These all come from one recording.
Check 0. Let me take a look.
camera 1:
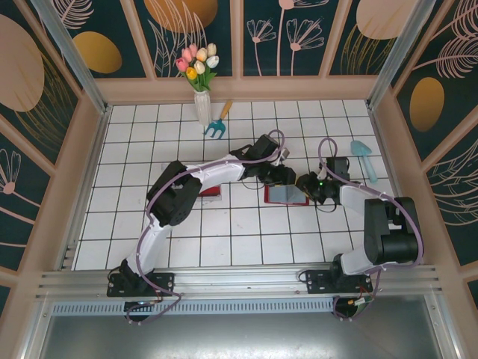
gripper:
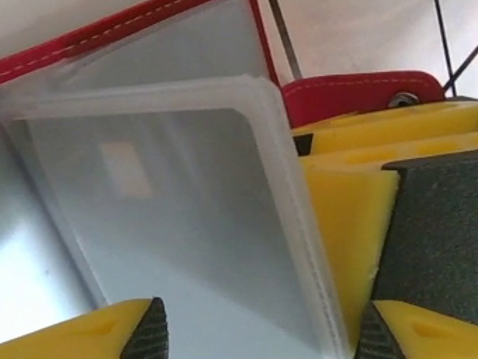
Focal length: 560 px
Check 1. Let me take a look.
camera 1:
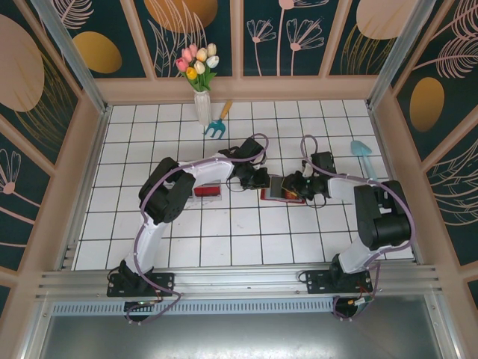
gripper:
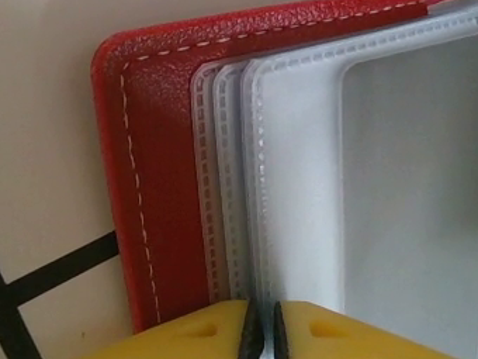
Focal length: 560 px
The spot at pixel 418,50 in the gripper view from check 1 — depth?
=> 9.5 cm
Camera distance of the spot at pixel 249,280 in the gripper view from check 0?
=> 9.4 cm
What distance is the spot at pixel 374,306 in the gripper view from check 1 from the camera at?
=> 11.0 cm
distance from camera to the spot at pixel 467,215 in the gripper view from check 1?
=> 11.8 cm
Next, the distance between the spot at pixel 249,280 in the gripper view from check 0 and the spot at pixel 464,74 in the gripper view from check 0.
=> 21.9 cm
